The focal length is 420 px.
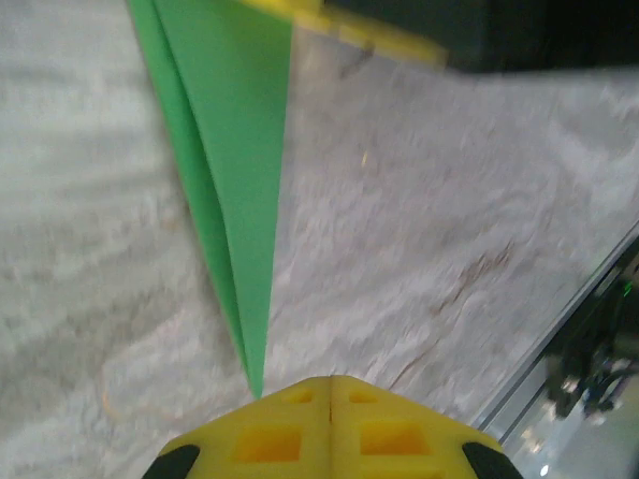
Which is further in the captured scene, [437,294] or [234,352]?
[437,294]

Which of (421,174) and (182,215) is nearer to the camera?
(182,215)

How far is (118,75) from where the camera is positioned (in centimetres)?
9.7

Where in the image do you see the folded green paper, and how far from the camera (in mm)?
(241, 144), 117 mm

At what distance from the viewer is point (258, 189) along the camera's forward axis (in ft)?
0.404

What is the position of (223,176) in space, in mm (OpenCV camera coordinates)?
(-26, -17, 114)

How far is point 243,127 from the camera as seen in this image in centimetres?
11.6

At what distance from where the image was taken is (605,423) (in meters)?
0.415

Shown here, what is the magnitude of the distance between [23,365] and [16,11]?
0.246 ft

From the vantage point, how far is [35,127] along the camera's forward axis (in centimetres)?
8.9

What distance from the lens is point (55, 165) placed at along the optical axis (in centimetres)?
9.2

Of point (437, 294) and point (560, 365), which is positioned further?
point (560, 365)

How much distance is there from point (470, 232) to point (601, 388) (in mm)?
247

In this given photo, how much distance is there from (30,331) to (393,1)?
10.4cm

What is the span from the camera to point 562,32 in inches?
3.32

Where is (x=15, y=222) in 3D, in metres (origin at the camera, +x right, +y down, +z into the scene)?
(-0.065, -0.004, 0.089)

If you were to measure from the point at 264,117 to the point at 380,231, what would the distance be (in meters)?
0.066

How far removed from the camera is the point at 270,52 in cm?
11.8
